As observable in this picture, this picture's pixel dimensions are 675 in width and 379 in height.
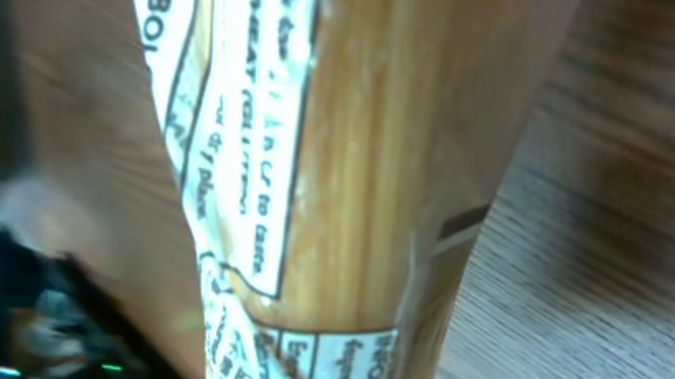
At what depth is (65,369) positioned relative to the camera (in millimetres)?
397

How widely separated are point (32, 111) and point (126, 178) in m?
0.154

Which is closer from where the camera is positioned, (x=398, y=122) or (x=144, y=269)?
(x=398, y=122)

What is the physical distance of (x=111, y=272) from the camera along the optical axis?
0.451m

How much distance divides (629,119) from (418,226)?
11.1 cm

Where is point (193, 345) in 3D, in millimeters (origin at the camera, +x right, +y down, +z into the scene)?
(-107, 116, 386)

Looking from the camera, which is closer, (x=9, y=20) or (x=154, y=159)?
(x=154, y=159)

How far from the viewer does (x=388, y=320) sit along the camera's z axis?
0.065m

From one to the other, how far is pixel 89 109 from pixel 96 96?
0.061 ft

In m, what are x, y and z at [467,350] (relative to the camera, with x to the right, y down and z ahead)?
(0.052, 0.064, 0.212)

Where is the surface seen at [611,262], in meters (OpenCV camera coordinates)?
(0.082, 0.022, 0.164)

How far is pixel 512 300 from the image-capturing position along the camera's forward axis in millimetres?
191

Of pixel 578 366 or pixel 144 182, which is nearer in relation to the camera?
pixel 578 366

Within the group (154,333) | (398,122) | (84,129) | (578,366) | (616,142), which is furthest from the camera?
(154,333)

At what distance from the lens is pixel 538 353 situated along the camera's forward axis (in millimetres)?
191

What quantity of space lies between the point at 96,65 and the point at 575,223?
30.2cm

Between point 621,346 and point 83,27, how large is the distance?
339mm

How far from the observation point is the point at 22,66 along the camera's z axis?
433mm

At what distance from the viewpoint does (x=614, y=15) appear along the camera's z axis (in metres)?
0.145

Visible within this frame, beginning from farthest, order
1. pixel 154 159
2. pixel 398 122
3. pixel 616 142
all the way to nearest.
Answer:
pixel 154 159 → pixel 616 142 → pixel 398 122

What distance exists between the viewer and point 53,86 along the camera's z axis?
0.404m

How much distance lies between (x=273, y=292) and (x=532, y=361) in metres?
0.161

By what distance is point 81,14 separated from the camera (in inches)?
13.13
